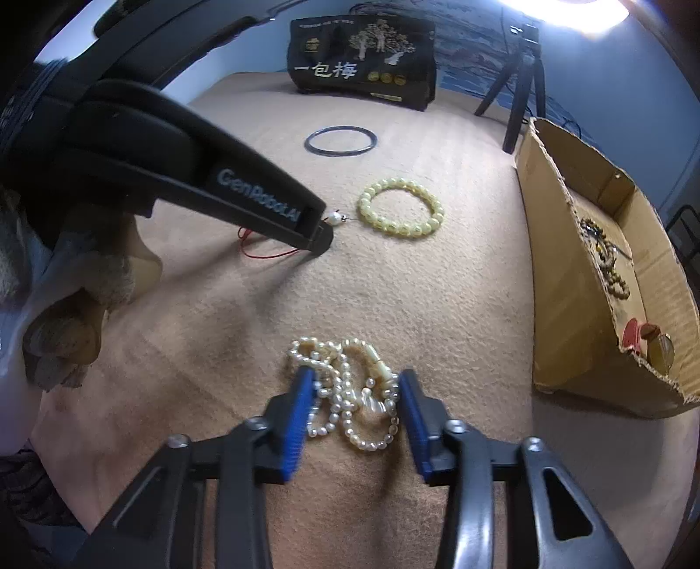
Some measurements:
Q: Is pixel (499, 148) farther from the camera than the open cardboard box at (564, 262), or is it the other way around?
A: pixel (499, 148)
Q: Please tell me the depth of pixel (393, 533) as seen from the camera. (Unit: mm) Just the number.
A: 86
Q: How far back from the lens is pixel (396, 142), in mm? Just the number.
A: 237
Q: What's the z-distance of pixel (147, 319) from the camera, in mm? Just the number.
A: 136
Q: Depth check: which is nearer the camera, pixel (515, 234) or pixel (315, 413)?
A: pixel (315, 413)
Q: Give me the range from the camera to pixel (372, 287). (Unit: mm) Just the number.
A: 146
